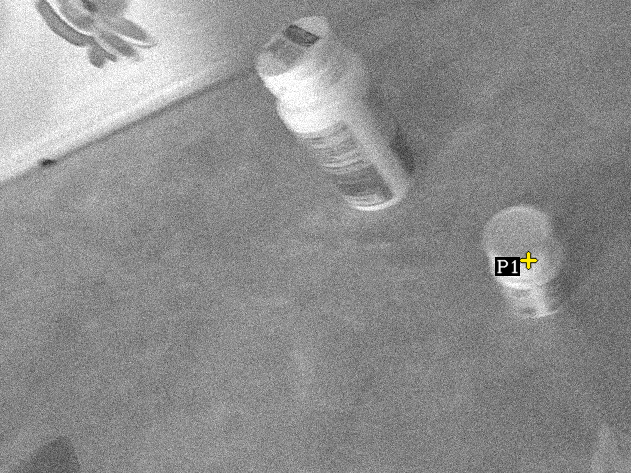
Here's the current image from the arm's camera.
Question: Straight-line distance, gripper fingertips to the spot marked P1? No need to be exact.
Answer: 13 centimeters away.

